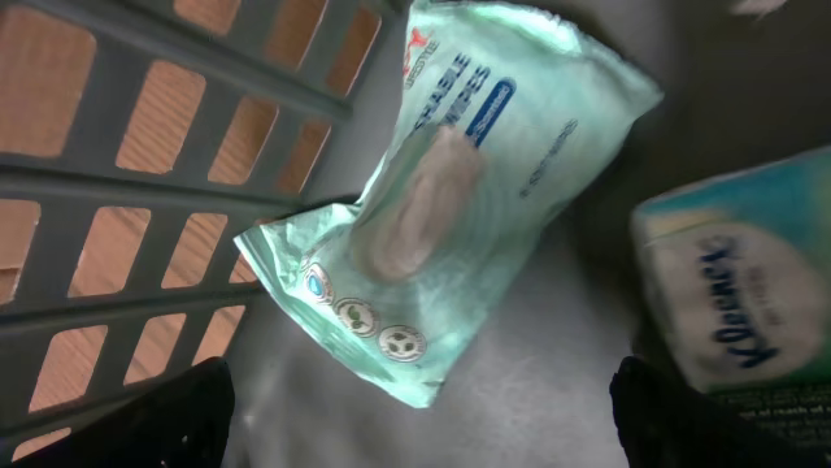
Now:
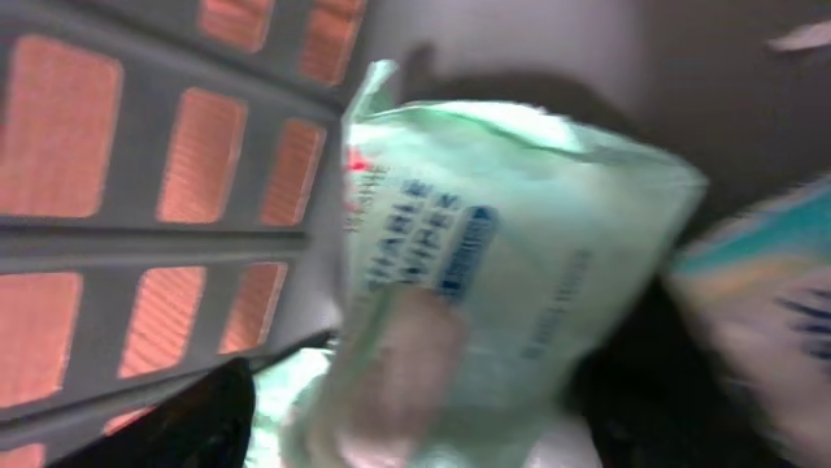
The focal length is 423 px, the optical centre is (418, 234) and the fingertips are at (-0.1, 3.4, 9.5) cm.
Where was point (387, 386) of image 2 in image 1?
[416, 207]
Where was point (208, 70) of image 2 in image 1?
out of view
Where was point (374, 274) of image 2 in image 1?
[419, 117]
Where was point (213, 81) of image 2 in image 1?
out of view
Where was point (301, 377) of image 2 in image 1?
[329, 223]
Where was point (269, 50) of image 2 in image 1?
out of view
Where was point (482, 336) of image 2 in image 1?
[491, 175]
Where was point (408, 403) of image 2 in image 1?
[427, 218]
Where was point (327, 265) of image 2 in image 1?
[361, 139]
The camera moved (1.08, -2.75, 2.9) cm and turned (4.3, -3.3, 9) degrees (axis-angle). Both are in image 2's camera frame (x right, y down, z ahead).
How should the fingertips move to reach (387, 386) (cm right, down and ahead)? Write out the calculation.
Match in image 1: (416, 207)
Lens distortion: small
Corrected for the turn = (416, 207) rotated by (-4.3, 3.3, -9) degrees = (439, 237)
Parallax in y = 237 − 386 = -149 px
Pixels from centre = 237 − 234 = 3 px
Depth = (focal length × move down − pixels from centre × move ahead) ÷ parallax = (423 × (-2.75) − 3 × 2.9) ÷ (-149) = (-1163.25 − 8.7) ÷ (-149) = -1171.95 ÷ (-149) = 7.9 cm
Right of the camera = (x − centre x) × depth ÷ focal length = (387 − 418) × 7.9 ÷ 423 = -0.6 cm
Down from the camera = (y − centre y) × depth ÷ focal length = (386 − 234) × 7.9 ÷ 423 = 2.8 cm
Offset = (right, down, depth) − fingertips = (-0.6, 2.8, 7.9) − (-0.1, 3.4, 9.5) = (-0.5, -0.6, -1.6) cm
If I closed now, would that point be between the fingertips? maybe
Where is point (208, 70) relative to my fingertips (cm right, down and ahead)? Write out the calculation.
Match in image 1: out of view, so can't triangulate
Estimated depth ≈ 7.7 cm
Right of the camera = (x − centre x) × depth ÷ focal length = (208 − 418) × 7.7 ÷ 423 = -3.8 cm
Down from the camera = (y − centre y) × depth ÷ focal length = (70 − 234) × 7.7 ÷ 423 = -3.0 cm
Offset = (right, down, depth) − fingertips = (-3.8, -3.0, 7.7) − (-0.1, 3.4, 9.5) = (-3.7, -6.4, -1.8) cm
If I closed now, would that point be between the fingertips? no
